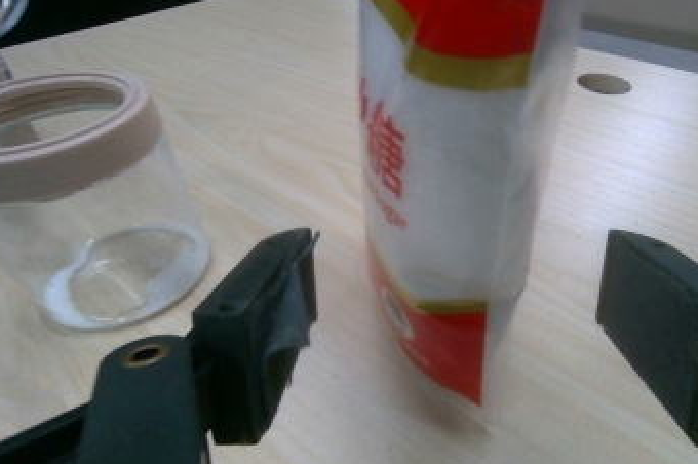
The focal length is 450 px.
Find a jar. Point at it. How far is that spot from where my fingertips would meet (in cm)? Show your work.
Where the fingertips would meet: pixel (451, 252), depth ≈ 11.2 cm
Jar: pixel (91, 230), depth ≈ 17.6 cm
Ahead = object depth - fingertip depth = 17.6 - 11.2 = 6.4 cm
Right of the fingertips ≈ -13.7 cm
Down from the fingertips ≈ -0.5 cm
Total distance = √(ahead² + right² + down²) = √(6.4² + (-13.7)² + (-0.5)²) = 15.1 cm
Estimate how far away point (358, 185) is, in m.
0.293
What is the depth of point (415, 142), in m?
0.108
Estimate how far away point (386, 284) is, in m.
0.156
